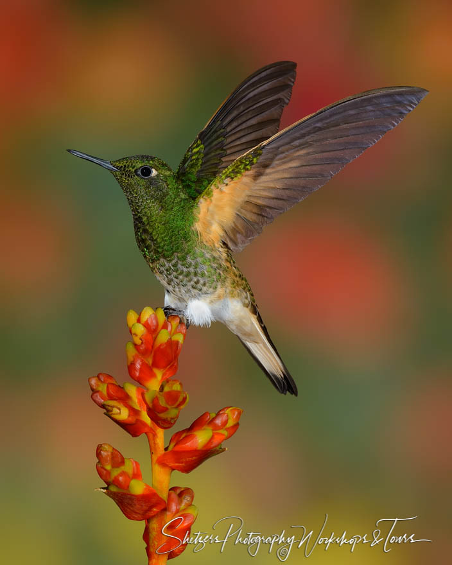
1. From this vantage point, how far off is the hummingbird at (242, 194), in centimeters? Tell me briefly.
Close to 34.4cm.
2. Is pixel (383, 111) out past 20cm from the camera? True or false?
true
3. What distance is pixel (158, 213) from the camera at, in centimeters? Tell me briefly.
Approximately 33.5cm.
